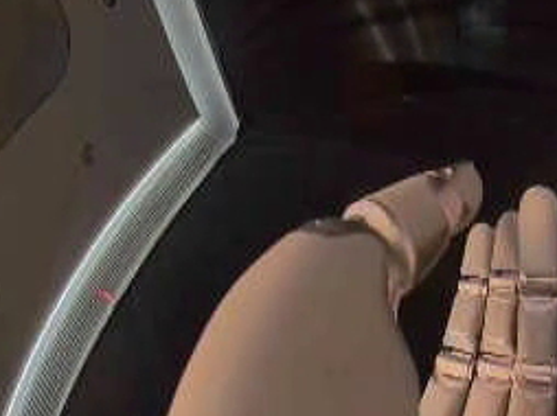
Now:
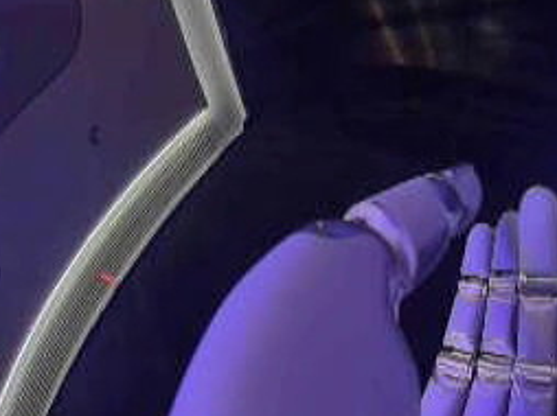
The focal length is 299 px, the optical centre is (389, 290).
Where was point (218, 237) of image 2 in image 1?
[214, 246]
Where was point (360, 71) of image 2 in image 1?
[350, 71]
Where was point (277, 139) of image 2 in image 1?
[270, 145]
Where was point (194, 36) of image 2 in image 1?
[183, 49]
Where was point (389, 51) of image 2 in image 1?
[377, 48]
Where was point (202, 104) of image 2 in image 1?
[194, 114]
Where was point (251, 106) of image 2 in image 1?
[243, 114]
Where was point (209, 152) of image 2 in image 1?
[203, 163]
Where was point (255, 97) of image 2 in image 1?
[247, 105]
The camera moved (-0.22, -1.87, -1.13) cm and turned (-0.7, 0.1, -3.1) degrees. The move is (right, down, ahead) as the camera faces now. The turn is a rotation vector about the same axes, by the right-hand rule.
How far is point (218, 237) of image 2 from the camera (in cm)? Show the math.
In image 1: (214, 246)
Lens distortion: too large to triangulate
Depth ≈ 101.6 cm
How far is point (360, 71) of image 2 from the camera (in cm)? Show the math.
In image 1: (350, 71)
Lens distortion: too large to triangulate
Depth ≈ 108.8 cm
